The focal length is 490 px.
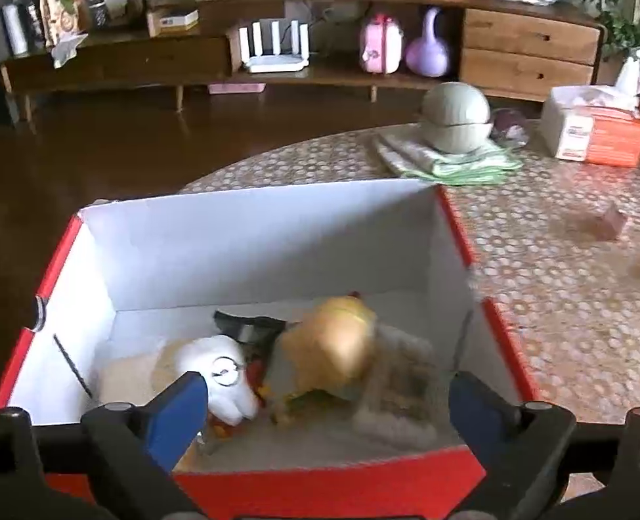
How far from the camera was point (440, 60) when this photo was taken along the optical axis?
64.48 inches

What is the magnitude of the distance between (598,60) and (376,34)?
82.3 cm

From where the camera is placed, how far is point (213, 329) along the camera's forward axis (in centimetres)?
39.7

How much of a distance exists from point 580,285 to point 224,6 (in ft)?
5.73

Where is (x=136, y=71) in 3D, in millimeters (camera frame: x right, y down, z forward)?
(-755, -774, 1823)

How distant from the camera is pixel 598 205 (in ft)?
1.71

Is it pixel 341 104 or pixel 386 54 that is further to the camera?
pixel 341 104

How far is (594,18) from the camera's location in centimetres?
146.6

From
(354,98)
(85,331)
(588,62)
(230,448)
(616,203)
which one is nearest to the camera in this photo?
(230,448)

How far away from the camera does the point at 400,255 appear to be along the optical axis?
1.295ft

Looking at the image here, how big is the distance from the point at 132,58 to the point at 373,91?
39.48 inches

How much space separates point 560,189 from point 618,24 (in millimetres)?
1358

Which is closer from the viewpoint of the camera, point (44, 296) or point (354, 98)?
point (44, 296)

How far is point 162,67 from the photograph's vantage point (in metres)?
1.80

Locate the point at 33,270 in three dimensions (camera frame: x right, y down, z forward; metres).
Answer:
(-0.852, 0.031, 1.290)

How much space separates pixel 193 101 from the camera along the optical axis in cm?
203.3

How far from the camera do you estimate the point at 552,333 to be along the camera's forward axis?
14.91 inches
